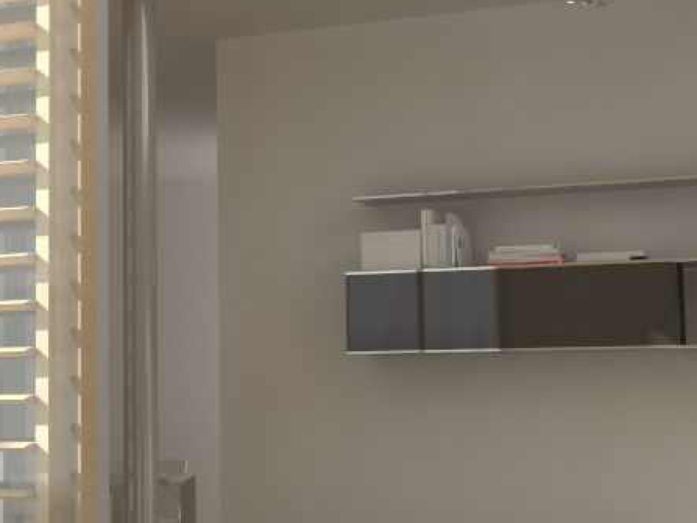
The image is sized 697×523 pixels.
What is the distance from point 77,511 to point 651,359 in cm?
219

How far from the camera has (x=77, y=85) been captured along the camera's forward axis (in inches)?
179

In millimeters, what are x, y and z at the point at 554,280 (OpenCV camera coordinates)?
(732, 67, 5049)

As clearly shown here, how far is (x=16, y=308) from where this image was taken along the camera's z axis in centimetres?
411

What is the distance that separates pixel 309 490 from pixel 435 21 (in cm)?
194

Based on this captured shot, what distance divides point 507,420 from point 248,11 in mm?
1877

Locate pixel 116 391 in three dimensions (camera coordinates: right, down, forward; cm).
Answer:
(-170, 95, 1005)

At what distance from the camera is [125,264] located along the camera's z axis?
4904 mm

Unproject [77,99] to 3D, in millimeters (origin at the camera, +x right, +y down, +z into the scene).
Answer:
(-901, -540, 4536)

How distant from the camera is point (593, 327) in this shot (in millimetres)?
4995

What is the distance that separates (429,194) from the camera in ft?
17.4

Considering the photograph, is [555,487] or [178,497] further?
[178,497]

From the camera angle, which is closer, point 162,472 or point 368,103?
point 368,103

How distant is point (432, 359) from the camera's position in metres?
5.46

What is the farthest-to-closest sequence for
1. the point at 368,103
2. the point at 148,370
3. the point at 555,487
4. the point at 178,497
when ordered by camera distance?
the point at 178,497 → the point at 368,103 → the point at 555,487 → the point at 148,370

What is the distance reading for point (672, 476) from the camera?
5.17 m

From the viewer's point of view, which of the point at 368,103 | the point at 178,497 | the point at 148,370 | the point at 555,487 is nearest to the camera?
the point at 148,370

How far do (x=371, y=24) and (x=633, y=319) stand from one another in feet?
5.34

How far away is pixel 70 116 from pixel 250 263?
1420 mm

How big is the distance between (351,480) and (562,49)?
1.87 meters

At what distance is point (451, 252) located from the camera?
522 cm

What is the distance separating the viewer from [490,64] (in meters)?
5.49

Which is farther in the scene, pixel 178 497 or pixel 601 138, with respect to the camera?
pixel 178 497
